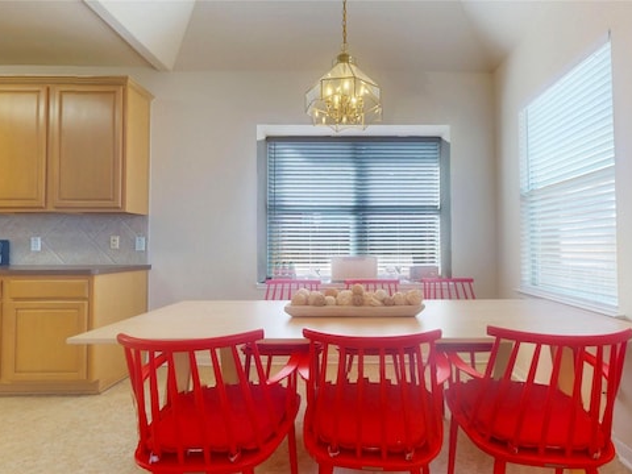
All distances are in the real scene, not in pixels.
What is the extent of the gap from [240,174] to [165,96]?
3.07 feet

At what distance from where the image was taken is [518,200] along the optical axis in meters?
2.71

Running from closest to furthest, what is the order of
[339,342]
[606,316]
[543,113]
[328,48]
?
[339,342] → [606,316] → [543,113] → [328,48]

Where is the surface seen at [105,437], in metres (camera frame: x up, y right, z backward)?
(-1.08, -1.12, -2.09)

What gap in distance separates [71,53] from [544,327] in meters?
3.86

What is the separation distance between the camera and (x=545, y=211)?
7.71 feet

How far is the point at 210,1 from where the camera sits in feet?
9.49

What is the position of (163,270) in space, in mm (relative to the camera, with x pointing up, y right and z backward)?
(-290, -1291, -3303)

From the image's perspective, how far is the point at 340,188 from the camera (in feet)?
11.7

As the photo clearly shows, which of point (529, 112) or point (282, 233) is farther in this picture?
point (282, 233)

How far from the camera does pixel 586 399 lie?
1.83 m

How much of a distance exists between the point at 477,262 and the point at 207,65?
2919 mm

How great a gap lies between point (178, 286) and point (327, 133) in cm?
192

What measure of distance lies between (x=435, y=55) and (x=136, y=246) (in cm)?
304

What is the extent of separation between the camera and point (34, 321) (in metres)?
2.69

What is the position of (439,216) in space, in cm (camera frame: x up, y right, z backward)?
(20, 120, -345)

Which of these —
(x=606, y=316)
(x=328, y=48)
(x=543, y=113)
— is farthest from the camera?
(x=328, y=48)

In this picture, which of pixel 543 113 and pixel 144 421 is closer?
pixel 144 421

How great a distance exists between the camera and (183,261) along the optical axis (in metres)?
3.30

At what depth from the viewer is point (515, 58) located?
272 centimetres

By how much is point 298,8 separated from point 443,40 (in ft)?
3.91

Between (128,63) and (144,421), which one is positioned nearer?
(144,421)

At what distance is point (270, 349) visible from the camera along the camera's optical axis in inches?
81.8
